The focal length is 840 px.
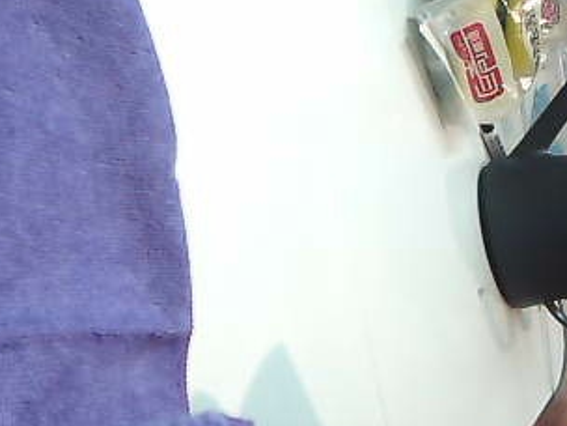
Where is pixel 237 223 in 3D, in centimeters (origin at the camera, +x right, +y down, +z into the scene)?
(-2.3, 0.5, 42.3)

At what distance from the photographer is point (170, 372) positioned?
1.159ft

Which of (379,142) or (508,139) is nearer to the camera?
(379,142)

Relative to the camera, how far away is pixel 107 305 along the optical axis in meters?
0.325

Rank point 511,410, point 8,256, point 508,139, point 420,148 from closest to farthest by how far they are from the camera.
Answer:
point 8,256, point 420,148, point 511,410, point 508,139

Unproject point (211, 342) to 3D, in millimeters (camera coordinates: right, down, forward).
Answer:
(-33, 59, 386)

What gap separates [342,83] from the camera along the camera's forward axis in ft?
1.868

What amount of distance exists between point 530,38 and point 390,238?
25.5 centimetres

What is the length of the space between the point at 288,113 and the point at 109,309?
203mm

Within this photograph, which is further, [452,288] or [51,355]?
[452,288]

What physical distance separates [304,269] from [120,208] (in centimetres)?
16.1

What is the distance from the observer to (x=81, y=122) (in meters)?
0.330

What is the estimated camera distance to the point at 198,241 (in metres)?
0.390

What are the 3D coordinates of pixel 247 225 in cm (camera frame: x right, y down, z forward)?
(-1.9, 0.6, 43.0)

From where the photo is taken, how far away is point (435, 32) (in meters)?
0.702

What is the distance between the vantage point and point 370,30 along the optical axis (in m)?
0.633

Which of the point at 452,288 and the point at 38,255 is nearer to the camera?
the point at 38,255

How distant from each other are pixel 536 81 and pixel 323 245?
1.236 feet

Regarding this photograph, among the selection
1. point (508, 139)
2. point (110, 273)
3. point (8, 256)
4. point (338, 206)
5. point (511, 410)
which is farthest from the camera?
point (508, 139)

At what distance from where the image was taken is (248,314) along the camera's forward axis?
417 millimetres

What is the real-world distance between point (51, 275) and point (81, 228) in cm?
2.5

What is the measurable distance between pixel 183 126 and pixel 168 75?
0.080ft

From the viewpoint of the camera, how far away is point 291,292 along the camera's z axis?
0.459 meters
